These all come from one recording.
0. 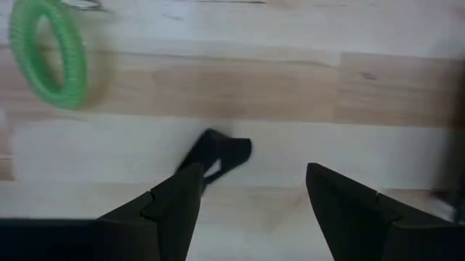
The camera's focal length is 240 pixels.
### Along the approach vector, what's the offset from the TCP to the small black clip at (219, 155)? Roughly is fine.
3 cm

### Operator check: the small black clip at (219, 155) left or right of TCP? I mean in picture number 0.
left

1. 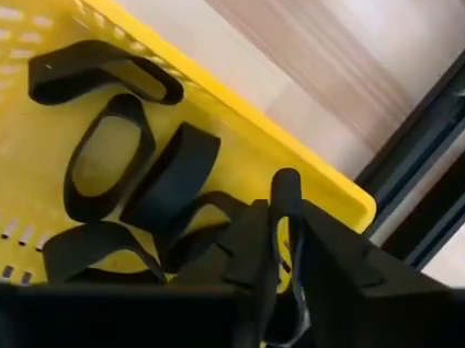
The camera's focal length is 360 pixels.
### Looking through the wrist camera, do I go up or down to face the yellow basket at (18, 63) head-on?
up

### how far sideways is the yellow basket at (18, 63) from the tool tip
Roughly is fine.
left: 10 cm

